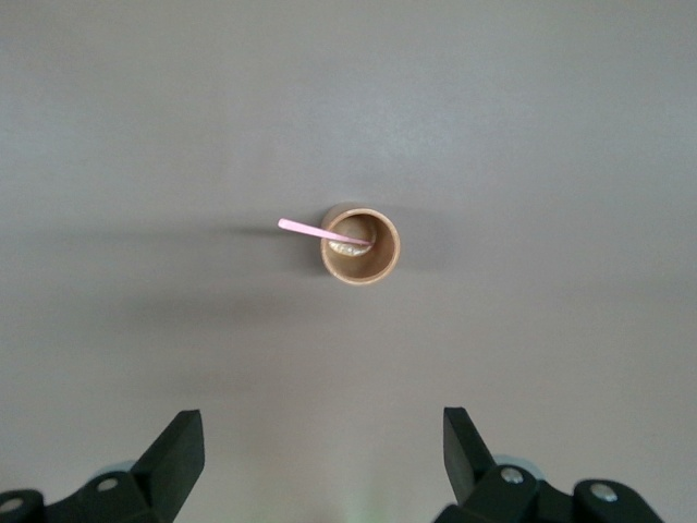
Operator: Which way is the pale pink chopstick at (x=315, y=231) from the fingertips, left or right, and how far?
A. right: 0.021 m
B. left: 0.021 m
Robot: B.
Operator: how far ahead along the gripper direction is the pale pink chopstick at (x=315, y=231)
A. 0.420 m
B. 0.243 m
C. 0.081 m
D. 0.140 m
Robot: B.
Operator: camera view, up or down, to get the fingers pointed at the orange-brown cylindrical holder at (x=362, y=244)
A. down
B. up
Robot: B.
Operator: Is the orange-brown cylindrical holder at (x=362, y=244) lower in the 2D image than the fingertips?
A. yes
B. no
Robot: B.
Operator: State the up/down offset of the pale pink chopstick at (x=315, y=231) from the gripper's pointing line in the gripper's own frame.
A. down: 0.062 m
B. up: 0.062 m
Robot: B.
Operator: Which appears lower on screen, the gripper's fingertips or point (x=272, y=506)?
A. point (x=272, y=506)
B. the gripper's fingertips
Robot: A.
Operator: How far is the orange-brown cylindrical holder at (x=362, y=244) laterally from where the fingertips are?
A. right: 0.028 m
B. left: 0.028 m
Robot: A.
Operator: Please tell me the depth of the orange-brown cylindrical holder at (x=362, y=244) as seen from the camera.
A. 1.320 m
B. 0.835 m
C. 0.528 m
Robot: C.
